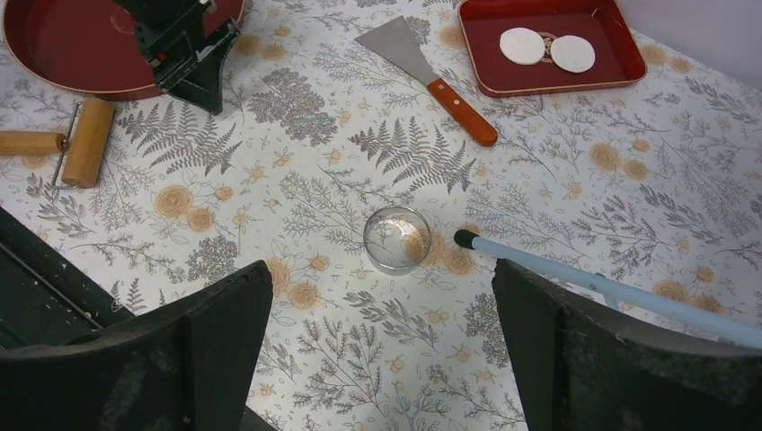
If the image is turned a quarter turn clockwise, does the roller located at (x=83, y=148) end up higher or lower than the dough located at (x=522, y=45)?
Higher.
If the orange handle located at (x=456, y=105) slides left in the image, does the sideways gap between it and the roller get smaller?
Yes.
